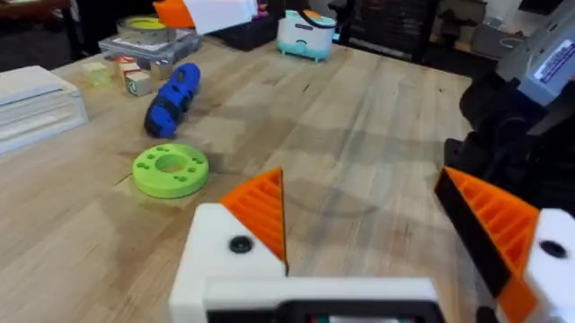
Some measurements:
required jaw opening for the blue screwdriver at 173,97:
4.7 cm
